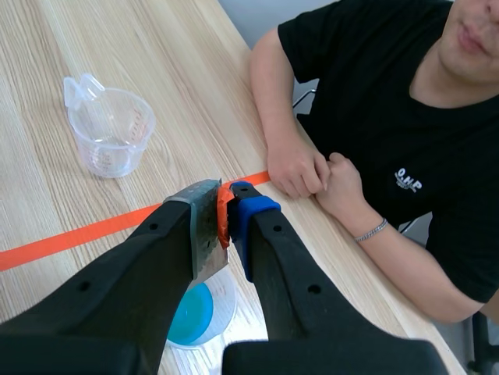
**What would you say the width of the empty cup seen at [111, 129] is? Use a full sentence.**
Side to side, the width of the empty cup seen at [111, 129] is about 3.6 in.

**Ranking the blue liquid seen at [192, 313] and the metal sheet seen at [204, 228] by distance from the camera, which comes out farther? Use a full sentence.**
Depth comparison of the blue liquid seen at [192, 313] and the metal sheet seen at [204, 228]: the farther is the blue liquid.

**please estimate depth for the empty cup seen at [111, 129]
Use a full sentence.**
From the lens, the empty cup seen at [111, 129] is about 16.6 in away.

